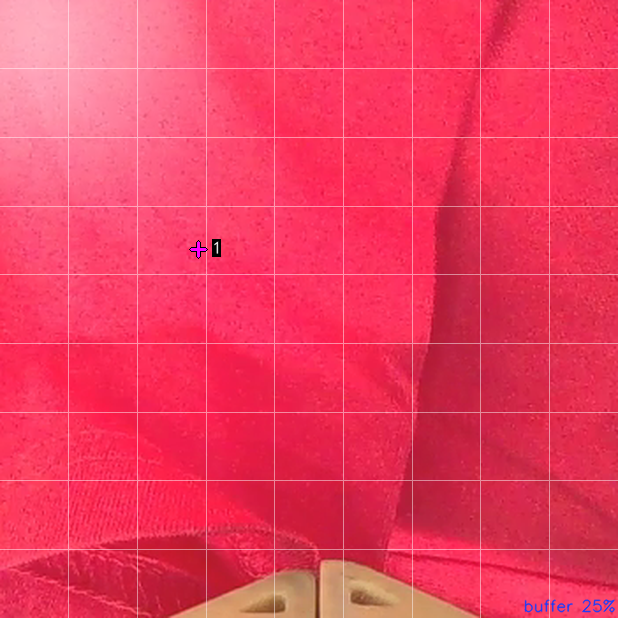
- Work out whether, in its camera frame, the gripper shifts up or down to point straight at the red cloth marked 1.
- Up.
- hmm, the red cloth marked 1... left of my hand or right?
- Left.
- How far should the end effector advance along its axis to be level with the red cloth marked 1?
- 4.6 cm.
